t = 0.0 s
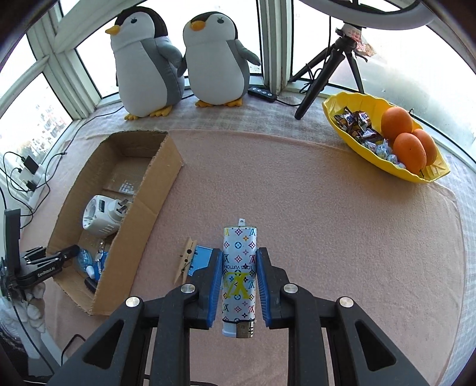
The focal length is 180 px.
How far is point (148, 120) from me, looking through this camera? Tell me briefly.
Estimated at 0.370 meters.

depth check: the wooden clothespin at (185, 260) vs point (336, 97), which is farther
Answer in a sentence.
I think point (336, 97).

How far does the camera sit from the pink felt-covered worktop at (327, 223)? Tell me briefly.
Close to 0.215 meters.

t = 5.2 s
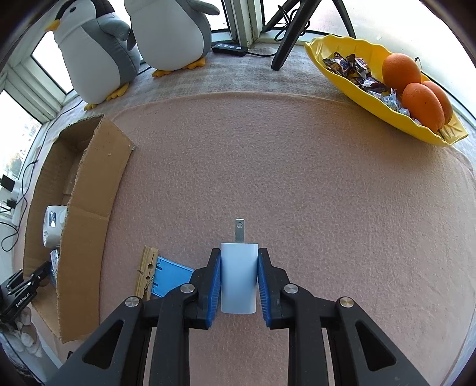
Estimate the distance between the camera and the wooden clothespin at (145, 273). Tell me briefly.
Estimated at 0.140 meters.

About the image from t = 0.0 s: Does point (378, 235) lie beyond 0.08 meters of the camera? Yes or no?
yes

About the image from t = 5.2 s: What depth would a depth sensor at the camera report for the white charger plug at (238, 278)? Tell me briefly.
0.103 meters.

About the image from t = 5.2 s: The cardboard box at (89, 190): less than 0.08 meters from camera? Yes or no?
no

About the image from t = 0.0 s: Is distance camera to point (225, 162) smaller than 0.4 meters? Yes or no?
yes

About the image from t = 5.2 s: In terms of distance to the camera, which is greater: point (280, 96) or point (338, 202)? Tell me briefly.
Probably point (280, 96).

